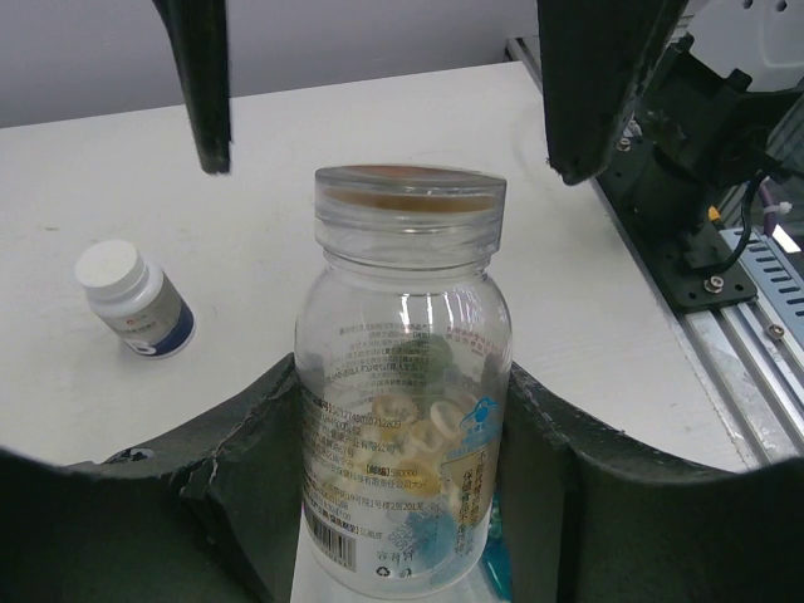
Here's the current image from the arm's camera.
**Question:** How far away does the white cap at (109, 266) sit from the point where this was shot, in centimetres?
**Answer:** 30.9 cm.

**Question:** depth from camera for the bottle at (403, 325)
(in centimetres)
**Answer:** 9.6 cm.

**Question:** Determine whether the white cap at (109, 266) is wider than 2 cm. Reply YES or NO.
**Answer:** YES.

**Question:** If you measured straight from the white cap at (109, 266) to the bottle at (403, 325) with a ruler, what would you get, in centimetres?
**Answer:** 28.3 cm.

